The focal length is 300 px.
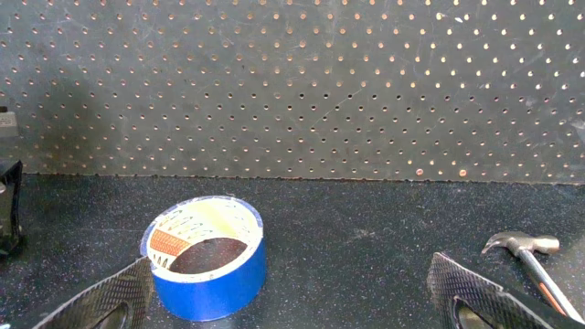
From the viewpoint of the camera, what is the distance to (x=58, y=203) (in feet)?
1.108

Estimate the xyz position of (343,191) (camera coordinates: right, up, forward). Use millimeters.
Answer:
(61, -28, 350)

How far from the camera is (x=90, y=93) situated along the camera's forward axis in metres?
0.335

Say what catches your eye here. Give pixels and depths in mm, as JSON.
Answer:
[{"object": "blue tape roll", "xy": [206, 260], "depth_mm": 269}]

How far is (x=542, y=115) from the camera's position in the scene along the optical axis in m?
0.318

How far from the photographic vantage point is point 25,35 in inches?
12.12

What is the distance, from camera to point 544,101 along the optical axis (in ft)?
1.021

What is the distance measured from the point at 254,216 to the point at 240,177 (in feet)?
0.456

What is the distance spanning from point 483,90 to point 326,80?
0.162 m

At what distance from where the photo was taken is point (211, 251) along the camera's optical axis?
27.7cm

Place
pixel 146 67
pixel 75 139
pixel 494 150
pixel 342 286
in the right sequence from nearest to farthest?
pixel 342 286, pixel 146 67, pixel 494 150, pixel 75 139

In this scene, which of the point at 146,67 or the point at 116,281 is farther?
the point at 146,67

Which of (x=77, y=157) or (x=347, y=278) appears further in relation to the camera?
(x=77, y=157)

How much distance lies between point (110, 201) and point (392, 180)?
332mm

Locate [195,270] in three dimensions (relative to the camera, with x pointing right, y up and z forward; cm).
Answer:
(-8.3, -9.0, 26.0)

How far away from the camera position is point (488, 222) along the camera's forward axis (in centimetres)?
30.4

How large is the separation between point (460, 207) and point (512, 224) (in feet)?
0.159

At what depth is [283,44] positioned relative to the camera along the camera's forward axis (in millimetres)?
298
